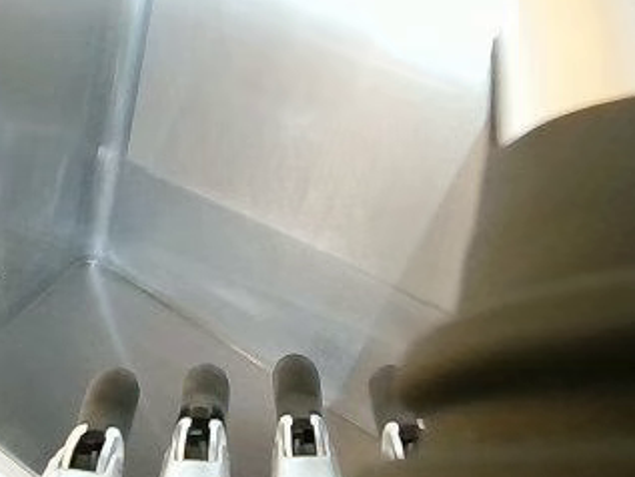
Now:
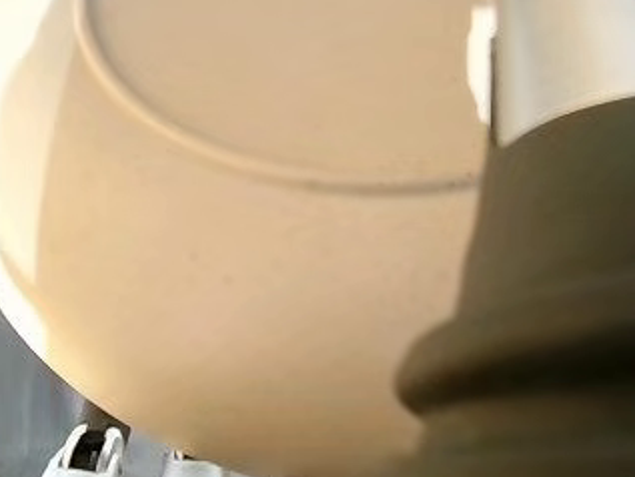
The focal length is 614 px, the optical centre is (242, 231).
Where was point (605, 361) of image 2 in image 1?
on the gripper
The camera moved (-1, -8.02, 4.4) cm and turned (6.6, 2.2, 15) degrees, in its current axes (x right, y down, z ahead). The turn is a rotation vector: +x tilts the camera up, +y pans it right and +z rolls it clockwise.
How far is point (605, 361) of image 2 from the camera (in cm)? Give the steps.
Same point in image 1: it moves with the camera, so can't triangulate
Estimated depth ~ 5.0 cm
